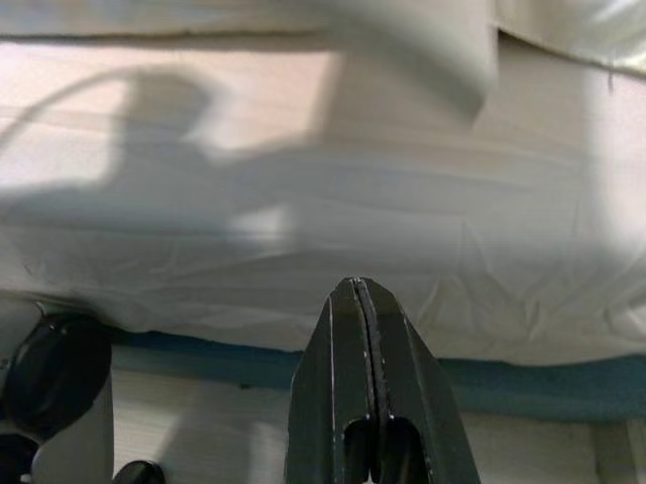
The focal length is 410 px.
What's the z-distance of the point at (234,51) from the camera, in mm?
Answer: ~224mm
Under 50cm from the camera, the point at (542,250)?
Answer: Yes
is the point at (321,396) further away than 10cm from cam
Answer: No
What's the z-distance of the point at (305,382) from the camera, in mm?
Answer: ~76mm
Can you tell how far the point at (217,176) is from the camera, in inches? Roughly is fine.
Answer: ~8in
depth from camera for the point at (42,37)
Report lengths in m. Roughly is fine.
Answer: ~0.25m
